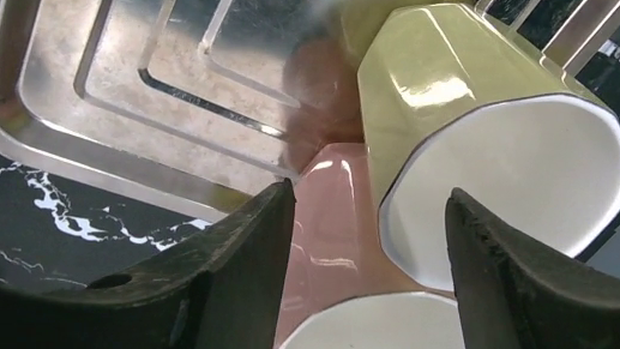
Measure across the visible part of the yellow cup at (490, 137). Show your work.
Actual size ~ 7.2 cm
Opposite edges: (370, 159), (614, 115)
Apparent size = sqrt((614 - 370)**2 + (159 - 115)**2) = 248 px
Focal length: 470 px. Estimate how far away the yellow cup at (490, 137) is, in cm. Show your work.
Distance = focal length * actual size / apparent size = 470 * 7.2 / 248 = 13.6 cm
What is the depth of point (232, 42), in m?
0.221
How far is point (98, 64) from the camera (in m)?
0.218
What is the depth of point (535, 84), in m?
0.133
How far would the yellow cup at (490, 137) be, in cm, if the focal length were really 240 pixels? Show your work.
Distance = focal length * actual size / apparent size = 240 * 7.2 / 248 = 7.0 cm
